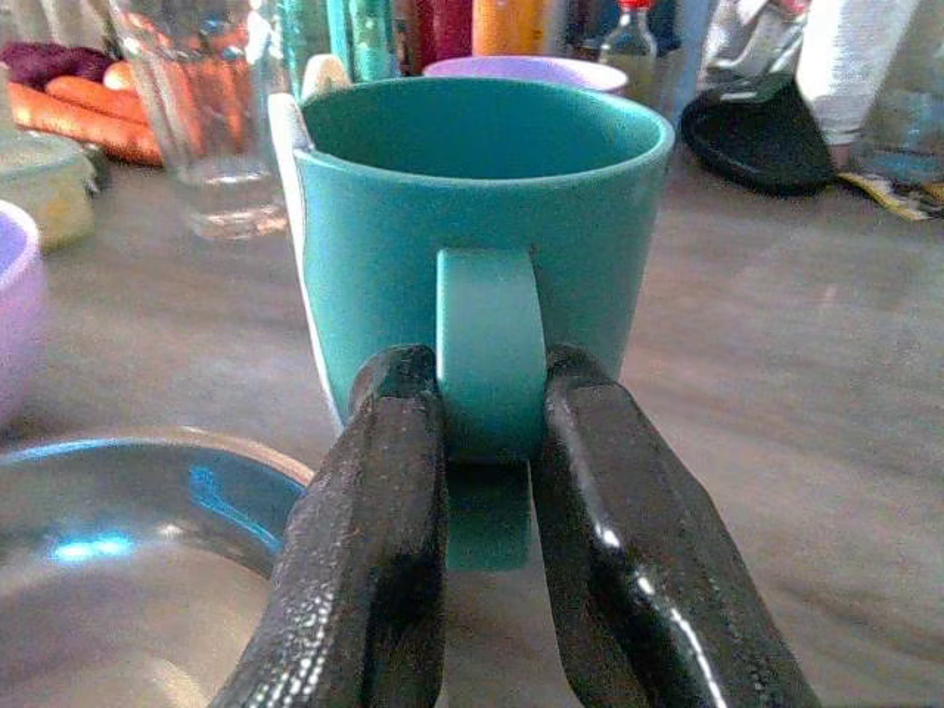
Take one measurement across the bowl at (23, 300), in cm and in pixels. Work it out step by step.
True size ≈ 5.8 cm
Opposite edges: (23, 213), (23, 398)
Size in the image = 398 − 213 = 185 px
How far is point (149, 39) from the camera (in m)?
0.280
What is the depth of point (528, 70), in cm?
45.3
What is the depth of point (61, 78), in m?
0.532
